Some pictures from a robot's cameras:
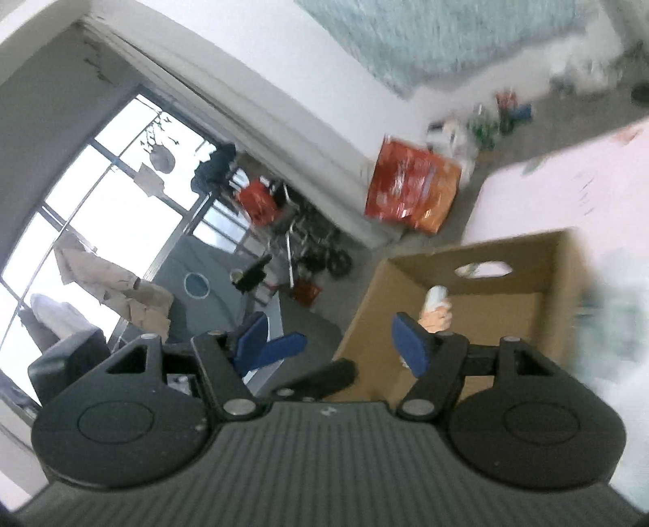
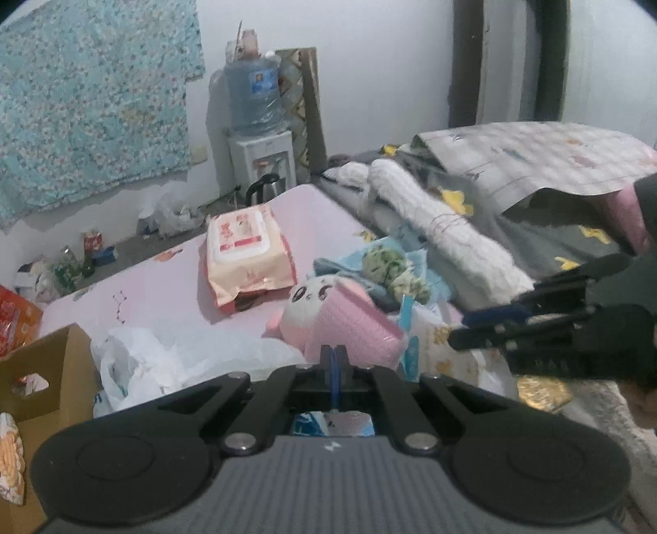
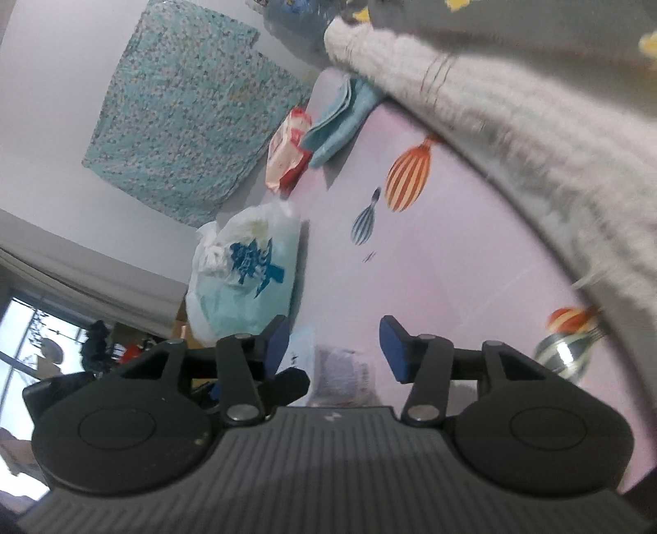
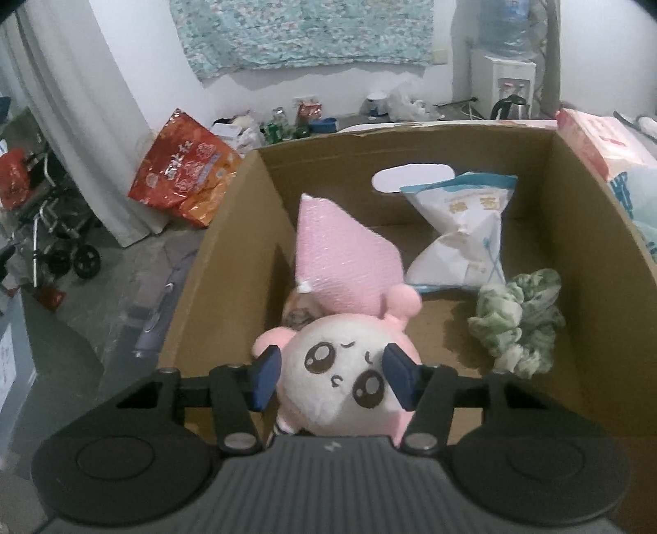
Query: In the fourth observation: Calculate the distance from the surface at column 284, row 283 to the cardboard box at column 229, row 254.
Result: Estimated: 0.08 m.
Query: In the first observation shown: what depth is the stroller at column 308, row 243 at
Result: The camera is 2.06 m from the stroller at column 308, row 243.
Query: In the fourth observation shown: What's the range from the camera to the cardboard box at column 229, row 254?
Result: Looks like 0.19 m.
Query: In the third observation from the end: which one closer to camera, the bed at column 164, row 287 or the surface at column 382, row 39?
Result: Closer: the bed at column 164, row 287
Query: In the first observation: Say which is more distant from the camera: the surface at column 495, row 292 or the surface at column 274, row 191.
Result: Looks like the surface at column 274, row 191.
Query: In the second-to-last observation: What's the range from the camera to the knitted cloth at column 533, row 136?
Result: It's about 0.13 m away.
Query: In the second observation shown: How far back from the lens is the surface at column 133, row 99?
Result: 1.09 m, roughly.
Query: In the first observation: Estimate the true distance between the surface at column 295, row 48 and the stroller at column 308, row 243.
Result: Roughly 1.24 m.
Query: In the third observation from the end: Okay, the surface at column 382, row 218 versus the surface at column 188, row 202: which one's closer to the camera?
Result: The surface at column 382, row 218 is closest.
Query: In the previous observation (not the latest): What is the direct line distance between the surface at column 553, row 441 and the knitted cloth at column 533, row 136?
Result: My estimate is 0.14 m.
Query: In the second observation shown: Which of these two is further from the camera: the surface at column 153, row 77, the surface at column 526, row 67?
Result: The surface at column 526, row 67 is further.
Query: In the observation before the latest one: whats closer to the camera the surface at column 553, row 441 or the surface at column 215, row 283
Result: Closer: the surface at column 553, row 441
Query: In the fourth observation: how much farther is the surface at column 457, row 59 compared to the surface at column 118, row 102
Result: I'd say 0.40 m.
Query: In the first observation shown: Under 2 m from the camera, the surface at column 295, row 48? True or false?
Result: true
